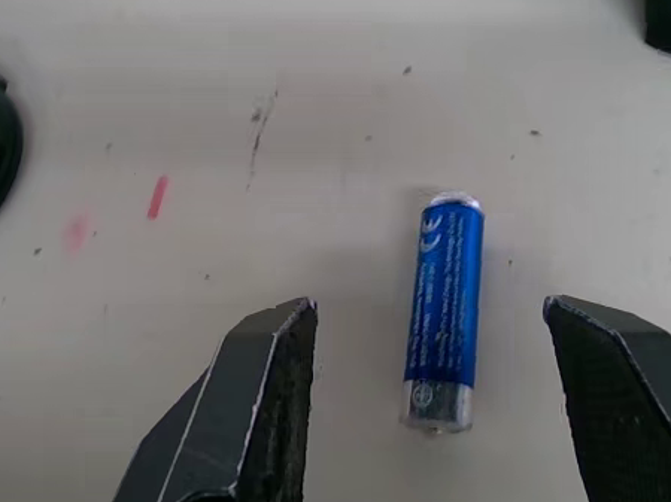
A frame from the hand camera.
**Question:** Point column 410, row 316 is how far from the camera, in metres? Round it.
**Answer:** about 0.13 m

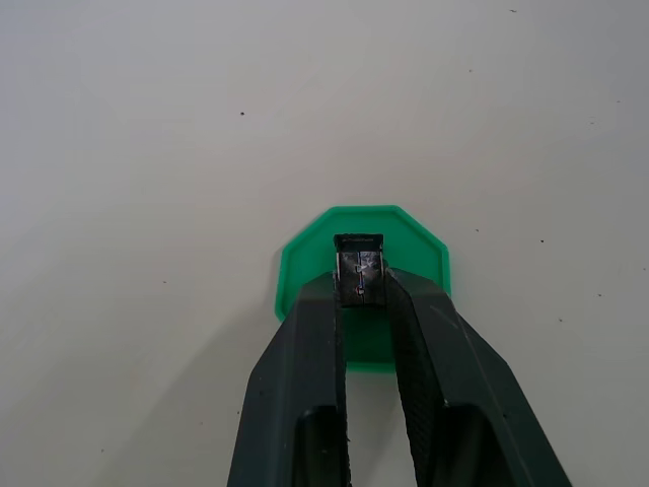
**Question:** The receiver seen at column 360, row 266 is how far from the camera, in metres? Round it.
**Answer:** about 0.10 m

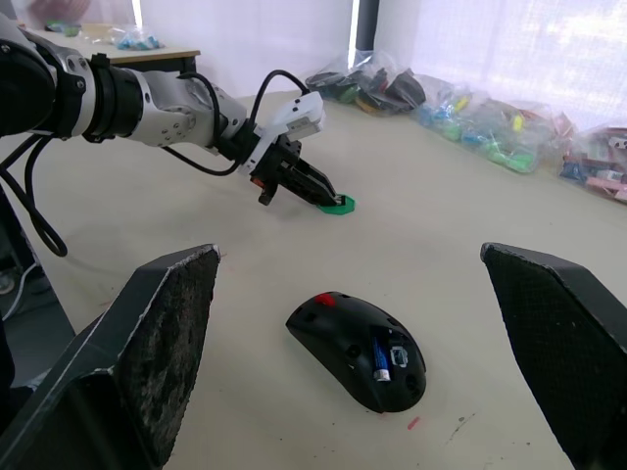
**Question:** Point column 492, row 232 is how far from the camera, in metres? Round it.
**Answer:** about 0.43 m

